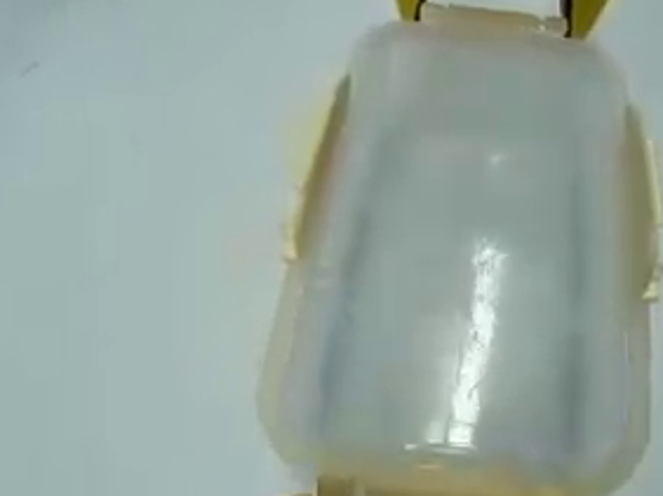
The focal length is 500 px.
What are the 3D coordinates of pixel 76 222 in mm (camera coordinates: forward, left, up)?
(277, 158, 17)

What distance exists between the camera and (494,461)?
0.145 m

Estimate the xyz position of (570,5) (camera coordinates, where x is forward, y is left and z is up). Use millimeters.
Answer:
(166, -90, 99)

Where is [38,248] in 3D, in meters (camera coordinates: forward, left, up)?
(0.275, 0.187, 0.002)

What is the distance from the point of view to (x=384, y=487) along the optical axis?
0.106m

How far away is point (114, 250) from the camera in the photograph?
260 mm

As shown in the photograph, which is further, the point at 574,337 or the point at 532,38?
the point at 532,38

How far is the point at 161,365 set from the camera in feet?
0.734

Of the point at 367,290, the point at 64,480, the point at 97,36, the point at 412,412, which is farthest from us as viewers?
the point at 97,36

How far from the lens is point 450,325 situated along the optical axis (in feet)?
0.555

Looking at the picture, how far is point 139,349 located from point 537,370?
0.594 feet

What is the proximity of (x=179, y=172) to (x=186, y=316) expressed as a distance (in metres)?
0.087

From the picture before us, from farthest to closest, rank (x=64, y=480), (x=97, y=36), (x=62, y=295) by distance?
(x=97, y=36), (x=62, y=295), (x=64, y=480)

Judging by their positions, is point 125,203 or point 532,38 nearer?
point 532,38

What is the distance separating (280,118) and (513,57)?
133 mm

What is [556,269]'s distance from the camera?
17.2 cm

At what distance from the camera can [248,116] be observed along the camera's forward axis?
0.285m

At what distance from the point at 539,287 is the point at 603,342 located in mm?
31

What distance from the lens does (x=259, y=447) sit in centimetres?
19.8

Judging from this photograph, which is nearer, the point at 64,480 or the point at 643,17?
the point at 64,480

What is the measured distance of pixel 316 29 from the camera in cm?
31.4

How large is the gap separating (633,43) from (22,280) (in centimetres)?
42.2

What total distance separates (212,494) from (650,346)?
0.203m
